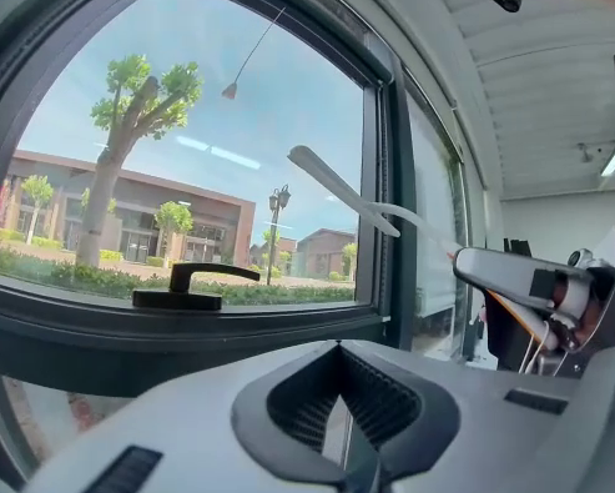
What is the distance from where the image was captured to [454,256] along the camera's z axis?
0.423 ft

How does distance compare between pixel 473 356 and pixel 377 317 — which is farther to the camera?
pixel 473 356

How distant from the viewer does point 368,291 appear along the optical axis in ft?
1.452

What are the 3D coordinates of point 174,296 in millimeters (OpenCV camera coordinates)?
(-180, 65, 227)

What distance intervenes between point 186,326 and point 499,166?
3.420 m

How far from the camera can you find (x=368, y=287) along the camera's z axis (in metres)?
0.445

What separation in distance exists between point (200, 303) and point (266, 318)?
0.098 m

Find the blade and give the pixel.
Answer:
[326, 181]

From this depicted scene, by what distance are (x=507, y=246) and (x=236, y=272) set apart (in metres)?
3.176

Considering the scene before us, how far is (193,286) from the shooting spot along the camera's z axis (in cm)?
26.8

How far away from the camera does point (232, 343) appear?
0.231 meters

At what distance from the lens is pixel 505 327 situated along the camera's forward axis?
0.105 meters

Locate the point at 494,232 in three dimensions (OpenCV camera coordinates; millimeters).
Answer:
(2589, -210, 1871)

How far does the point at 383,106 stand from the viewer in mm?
489

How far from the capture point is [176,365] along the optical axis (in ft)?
0.626

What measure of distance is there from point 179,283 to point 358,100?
74.4 cm

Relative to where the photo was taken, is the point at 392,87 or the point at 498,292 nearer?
the point at 498,292

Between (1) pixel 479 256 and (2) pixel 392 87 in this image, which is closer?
(1) pixel 479 256
